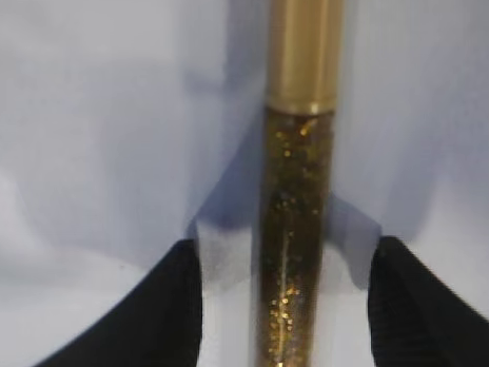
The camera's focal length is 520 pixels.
<question>Q: in the gripper's frame, how should the end effector translate to align with the tube located at (x=295, y=229)?</question>
<answer>0.2 cm right, then 1.3 cm up.</answer>
<question>Find the distance between the tube located at (x=295, y=229) and the camera.
[A] 21.7 cm [B] 10.6 cm [C] 44.3 cm [D] 5.2 cm</question>
<answer>[B] 10.6 cm</answer>
